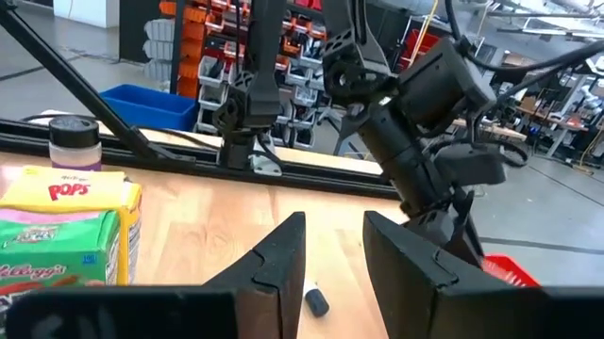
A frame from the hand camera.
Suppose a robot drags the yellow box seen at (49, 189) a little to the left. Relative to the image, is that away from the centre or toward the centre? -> away from the centre
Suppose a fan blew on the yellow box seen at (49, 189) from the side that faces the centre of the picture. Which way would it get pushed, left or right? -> left
